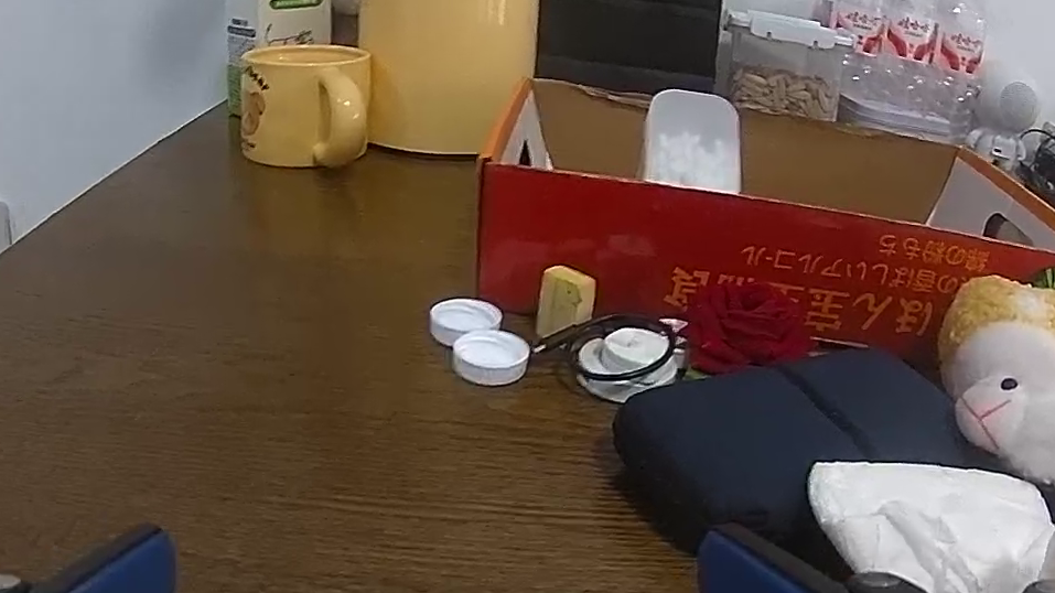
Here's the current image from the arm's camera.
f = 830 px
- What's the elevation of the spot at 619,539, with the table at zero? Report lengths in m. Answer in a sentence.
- Its height is 0.000 m.
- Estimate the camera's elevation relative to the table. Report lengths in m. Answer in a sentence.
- It's 0.172 m up.
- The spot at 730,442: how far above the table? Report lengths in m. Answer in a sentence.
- It's 0.026 m up.
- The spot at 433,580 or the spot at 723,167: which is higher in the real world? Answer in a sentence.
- It's the spot at 723,167.
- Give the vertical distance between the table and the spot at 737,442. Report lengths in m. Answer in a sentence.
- It's 0.026 m up.
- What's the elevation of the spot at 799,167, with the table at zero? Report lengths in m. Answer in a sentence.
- Its height is 0.031 m.
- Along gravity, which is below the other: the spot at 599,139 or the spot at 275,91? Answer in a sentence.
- The spot at 599,139 is lower.
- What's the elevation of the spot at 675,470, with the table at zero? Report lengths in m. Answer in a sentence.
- Its height is 0.024 m.
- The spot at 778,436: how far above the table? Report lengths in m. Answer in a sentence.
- Its height is 0.028 m.
